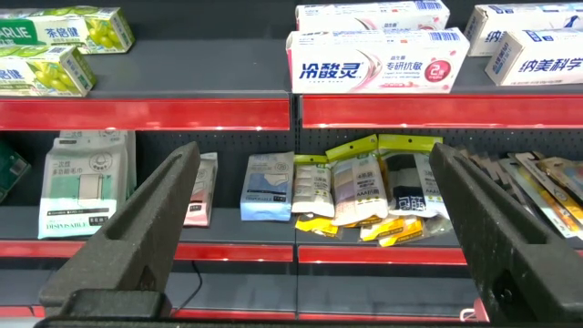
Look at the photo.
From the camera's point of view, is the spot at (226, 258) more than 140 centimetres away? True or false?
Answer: False
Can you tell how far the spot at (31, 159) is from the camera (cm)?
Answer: 85.1 centimetres
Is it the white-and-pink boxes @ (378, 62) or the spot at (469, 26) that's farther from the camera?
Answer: The spot at (469, 26)
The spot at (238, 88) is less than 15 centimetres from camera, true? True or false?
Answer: False
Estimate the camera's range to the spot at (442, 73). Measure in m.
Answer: 0.336 metres
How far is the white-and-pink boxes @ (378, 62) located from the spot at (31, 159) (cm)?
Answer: 98.6 centimetres
